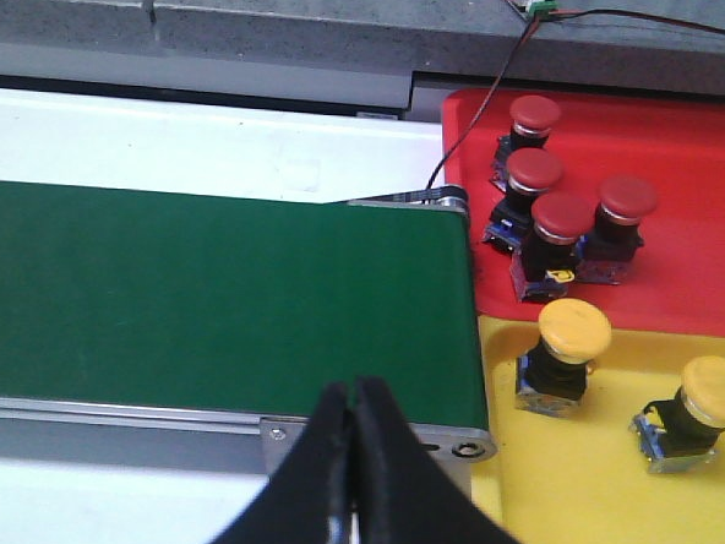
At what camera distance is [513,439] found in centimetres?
36.5

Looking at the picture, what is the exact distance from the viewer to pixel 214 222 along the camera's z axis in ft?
1.208

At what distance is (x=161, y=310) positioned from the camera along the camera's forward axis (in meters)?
0.324

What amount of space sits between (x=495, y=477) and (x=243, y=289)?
0.172 meters

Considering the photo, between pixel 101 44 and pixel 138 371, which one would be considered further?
pixel 101 44

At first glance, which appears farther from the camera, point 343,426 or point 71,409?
point 71,409

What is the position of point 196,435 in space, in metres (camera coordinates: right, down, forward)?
(-0.087, 0.086, 0.316)

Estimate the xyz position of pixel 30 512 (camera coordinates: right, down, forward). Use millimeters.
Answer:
(-175, 127, 319)

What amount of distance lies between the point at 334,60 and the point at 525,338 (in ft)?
0.944

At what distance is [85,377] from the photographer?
295mm

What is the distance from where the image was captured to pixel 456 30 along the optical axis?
1.603ft

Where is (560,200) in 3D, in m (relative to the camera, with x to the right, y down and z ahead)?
(0.126, -0.046, 0.387)

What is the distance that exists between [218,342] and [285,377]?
0.042m

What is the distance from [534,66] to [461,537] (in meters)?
0.501

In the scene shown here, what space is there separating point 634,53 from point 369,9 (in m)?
0.217

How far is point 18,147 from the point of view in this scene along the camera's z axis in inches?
20.11

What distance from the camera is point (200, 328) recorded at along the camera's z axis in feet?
1.044

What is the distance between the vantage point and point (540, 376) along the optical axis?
353 mm

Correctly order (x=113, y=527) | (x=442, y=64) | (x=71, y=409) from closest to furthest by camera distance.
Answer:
(x=71, y=409) < (x=113, y=527) < (x=442, y=64)

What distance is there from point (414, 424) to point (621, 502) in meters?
0.142

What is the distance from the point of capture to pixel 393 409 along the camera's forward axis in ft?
0.326

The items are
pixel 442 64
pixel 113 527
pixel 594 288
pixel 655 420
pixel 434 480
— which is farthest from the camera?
pixel 442 64

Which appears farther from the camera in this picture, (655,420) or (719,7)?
(719,7)
